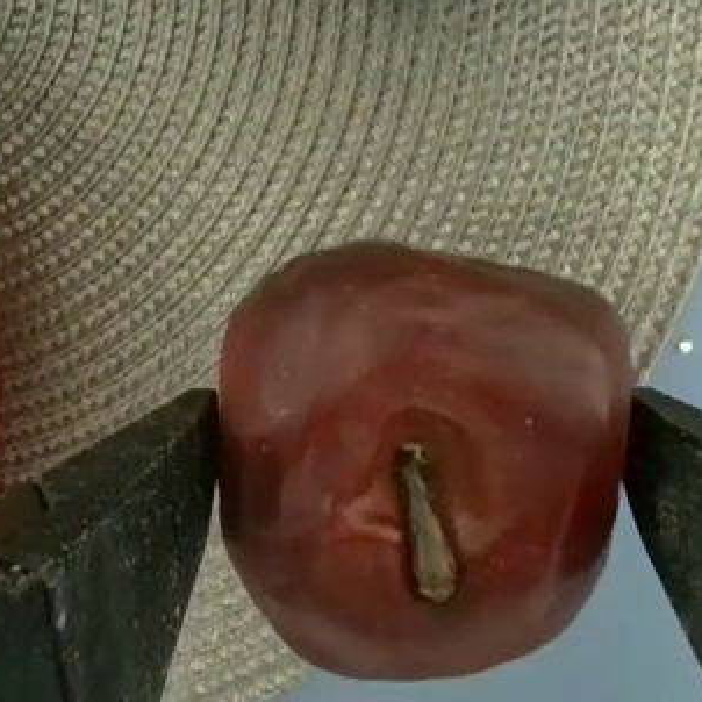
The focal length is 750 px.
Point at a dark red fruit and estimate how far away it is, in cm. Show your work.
Position in the image: (424, 473)
Opposite edges: (221, 442), (616, 491)
Apparent size = sqrt((616 - 221)^2 + (491 - 442)^2) = 398 px
Actual size: about 5.1 cm
Depth = focal length * actual size / apparent size = 750 * 5.1 / 398 = 9.6 cm
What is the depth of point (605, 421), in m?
0.093
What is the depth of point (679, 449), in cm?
8.8
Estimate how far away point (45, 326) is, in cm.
16.8
